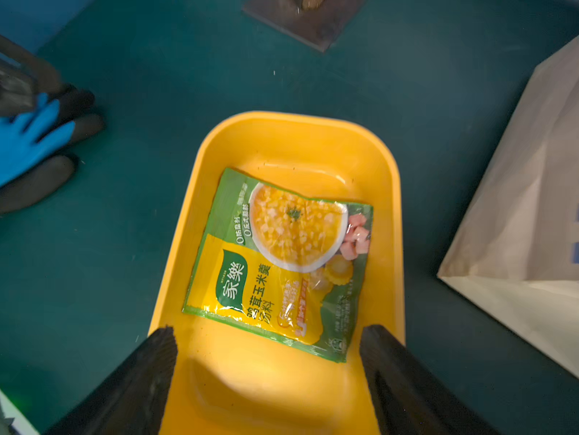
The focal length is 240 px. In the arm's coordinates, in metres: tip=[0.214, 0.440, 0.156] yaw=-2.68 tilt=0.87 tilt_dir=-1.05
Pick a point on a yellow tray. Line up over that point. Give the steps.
Yellow tray: at (248, 384)
Where the gripper would land: (273, 332)
Offset right in the picture ≈ -0.022 m
Offset up in the picture ≈ -0.038 m
Picture right, in the arm's axes = (cos(yaw), sin(yaw)) = (cos(-2.68), sin(-2.68)) = (-0.895, -0.445)
Picture up, in the arm's axes = (-sin(yaw), cos(yaw)) = (0.445, -0.895)
Move = offset right × picture right + offset up × picture up = -0.022 × (-0.895, -0.445) + (-0.038) × (0.445, -0.895) = (0.003, 0.044) m
Target = tip + move = (0.214, 0.440) + (0.003, 0.044) = (0.217, 0.484) m
Length of the move = √(0.003² + 0.044²) = 0.044 m
Already lined up (within 0.02 m)? 0.044 ≥ 0.02, so no
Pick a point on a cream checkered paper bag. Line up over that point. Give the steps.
Cream checkered paper bag: at (528, 260)
Where the gripper would land: (273, 332)
Offset right in the picture ≈ 0.167 m
Offset up in the picture ≈ 0.044 m
Picture right, in the arm's axes = (cos(yaw), sin(yaw)) = (cos(-2.68), sin(-2.68)) = (-0.895, -0.445)
Picture up, in the arm's axes = (-sin(yaw), cos(yaw)) = (0.445, -0.895)
Move = offset right × picture right + offset up × picture up = 0.167 × (-0.895, -0.445) + 0.044 × (0.445, -0.895) = (-0.130, -0.114) m
Target = tip + move = (0.214, 0.440) + (-0.130, -0.114) = (0.084, 0.326) m
Length of the move = √((-0.130)² + (-0.114)²) = 0.173 m
Already lined up (within 0.02 m)? 0.173 ≥ 0.02, so no
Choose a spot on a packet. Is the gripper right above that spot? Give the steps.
Packet: at (279, 272)
Where the gripper would land: (273, 332)
Offset right in the picture ≈ 0.007 m
Offset up in the picture ≈ 0.047 m
Picture right, in the arm's axes = (cos(yaw), sin(yaw)) = (cos(-2.68), sin(-2.68)) = (-0.895, -0.445)
Picture up, in the arm's axes = (-sin(yaw), cos(yaw)) = (0.445, -0.895)
Move = offset right × picture right + offset up × picture up = 0.007 × (-0.895, -0.445) + 0.047 × (0.445, -0.895) = (0.015, -0.045) m
Target = tip + move = (0.214, 0.440) + (0.015, -0.045) = (0.229, 0.395) m
Length of the move = √(0.015² + (-0.045)²) = 0.047 m
Lined up (within 0.02 m)? 0.047 ≥ 0.02, so no
